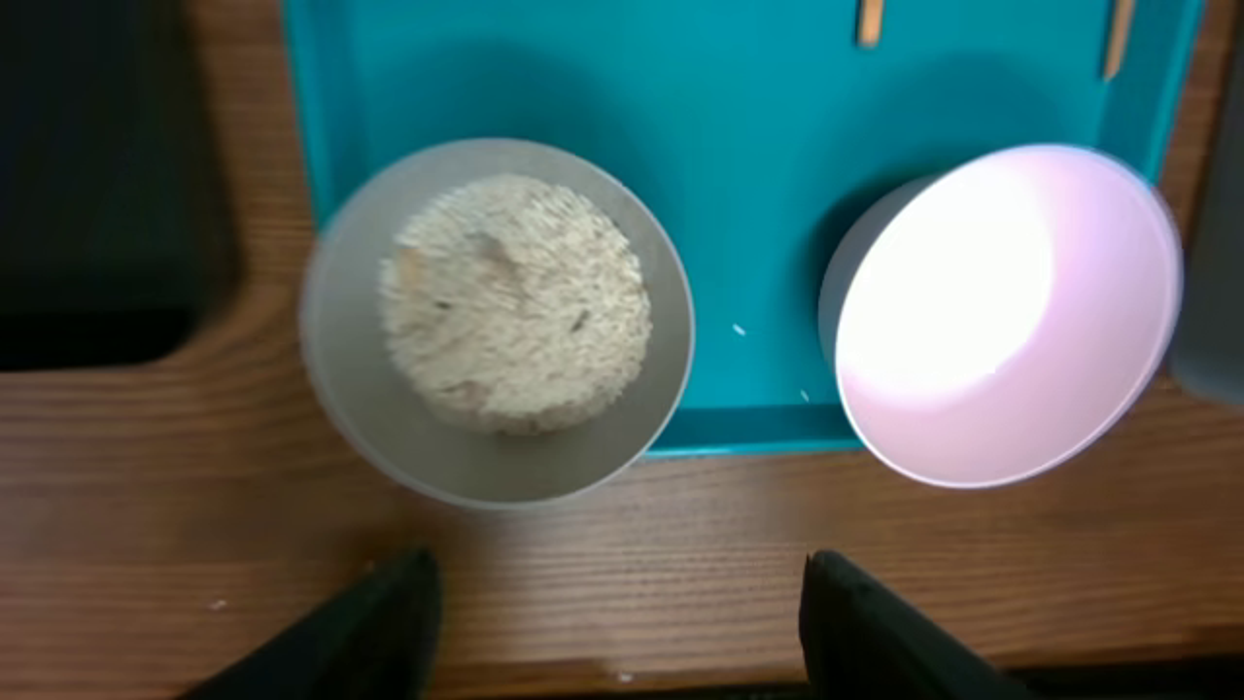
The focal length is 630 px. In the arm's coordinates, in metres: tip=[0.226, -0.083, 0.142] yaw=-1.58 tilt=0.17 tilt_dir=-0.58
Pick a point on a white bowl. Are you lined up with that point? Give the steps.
White bowl: at (1003, 279)
Spot straight below the gripper: (585, 326)
Gap right in the picture ≈ 0.164 m
Gap up in the picture ≈ 0.015 m
Picture right, in the arm's axes = (cos(yaw), sin(yaw)) = (cos(-1.58), sin(-1.58)) = (-0.009, -1.000)
Picture up, in the arm's axes = (-sin(yaw), cos(yaw)) = (1.000, -0.009)
Move = gap right * picture right + gap up * picture up = 0.164 * (-0.009, -1.000) + 0.015 * (1.000, -0.009) = (0.014, -0.164) m
Target = tip + move = (0.226, -0.083) + (0.014, -0.164) = (0.240, -0.247) m
Distance to move = sqrt(0.014^2 + (-0.164)^2) = 0.165 m
Lined up (within 0.02 m)? 0.165 >= 0.02, so no
